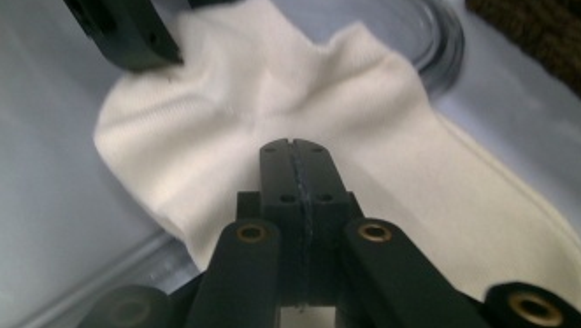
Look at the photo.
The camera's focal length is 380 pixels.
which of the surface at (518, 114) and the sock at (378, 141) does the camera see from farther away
the surface at (518, 114)
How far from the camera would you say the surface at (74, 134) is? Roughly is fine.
approximately 123 millimeters
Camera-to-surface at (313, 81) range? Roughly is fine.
approximately 98 millimeters
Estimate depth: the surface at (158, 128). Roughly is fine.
approximately 88 millimeters
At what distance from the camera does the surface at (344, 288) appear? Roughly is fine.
approximately 69 millimeters
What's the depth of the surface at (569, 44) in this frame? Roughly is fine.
approximately 128 millimeters
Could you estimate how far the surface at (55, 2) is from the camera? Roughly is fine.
approximately 143 millimeters
